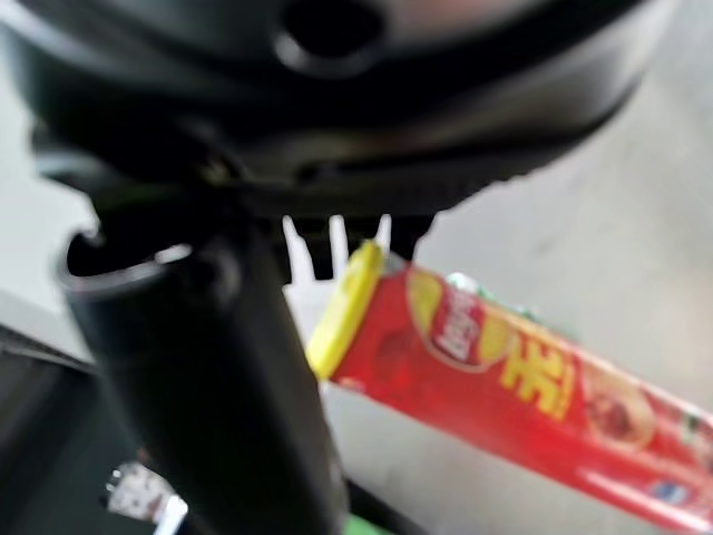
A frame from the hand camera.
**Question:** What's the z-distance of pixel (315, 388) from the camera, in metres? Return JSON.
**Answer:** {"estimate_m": 0.101}

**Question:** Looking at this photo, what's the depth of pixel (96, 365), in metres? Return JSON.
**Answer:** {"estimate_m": 0.081}

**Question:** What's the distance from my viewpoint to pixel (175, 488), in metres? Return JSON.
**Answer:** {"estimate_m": 0.090}

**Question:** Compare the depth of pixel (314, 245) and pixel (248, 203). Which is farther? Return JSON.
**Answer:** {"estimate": "pixel (314, 245)"}

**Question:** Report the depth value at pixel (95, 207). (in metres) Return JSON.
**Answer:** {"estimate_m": 0.071}

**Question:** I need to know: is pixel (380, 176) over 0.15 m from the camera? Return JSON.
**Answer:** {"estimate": false}

